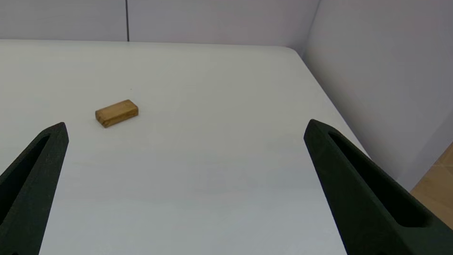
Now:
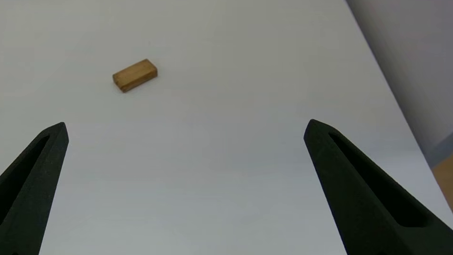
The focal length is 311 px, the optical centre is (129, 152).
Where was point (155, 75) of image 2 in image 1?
[136, 114]
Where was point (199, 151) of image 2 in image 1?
[179, 183]
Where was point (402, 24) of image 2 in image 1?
[359, 74]
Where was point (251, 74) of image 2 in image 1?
[228, 115]
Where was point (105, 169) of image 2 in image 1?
[82, 199]
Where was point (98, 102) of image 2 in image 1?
[78, 136]
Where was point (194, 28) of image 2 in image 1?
[174, 75]
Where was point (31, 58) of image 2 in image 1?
[15, 95]
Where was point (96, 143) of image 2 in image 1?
[75, 174]
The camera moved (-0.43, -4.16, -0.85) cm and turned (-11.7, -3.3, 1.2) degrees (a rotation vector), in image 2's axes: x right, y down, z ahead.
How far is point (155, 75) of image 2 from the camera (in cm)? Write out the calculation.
Same point in image 1: (136, 114)
Lens distortion: small
With the camera's turn undone = (136, 114) rotated by (11.7, 3.3, -1.2) degrees = (153, 46)
Parallax in y = 46 − 75 = -29 px
Pixels from centre = 46 − 152 = -106 px
Depth = (focal length × move down − pixels from centre × move ahead) ÷ parallax = (311 × (-4.16) − (-106) × (-0.85)) ÷ (-29) = (-1293.76 − 90.1) ÷ (-29) = -1383.86 ÷ (-29) = 47.7 cm
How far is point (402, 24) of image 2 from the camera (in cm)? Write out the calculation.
Same point in image 1: (359, 74)
Lens distortion: too large to triangulate
Depth ≈ 45.0 cm
